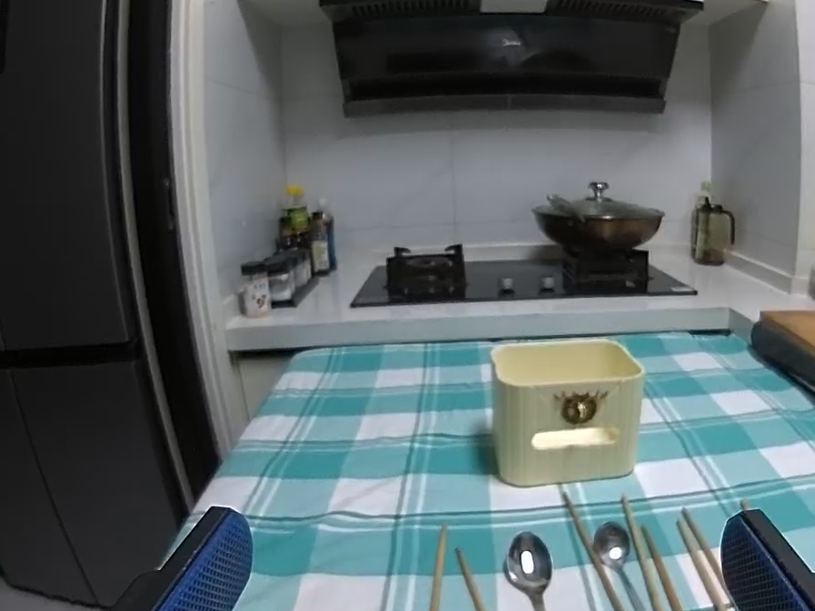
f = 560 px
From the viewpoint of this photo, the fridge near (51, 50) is 76 cm away.
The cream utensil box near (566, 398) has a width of 16 cm.
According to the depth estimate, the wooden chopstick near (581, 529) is 53 cm from the camera.
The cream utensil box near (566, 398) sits 58 cm from the camera.
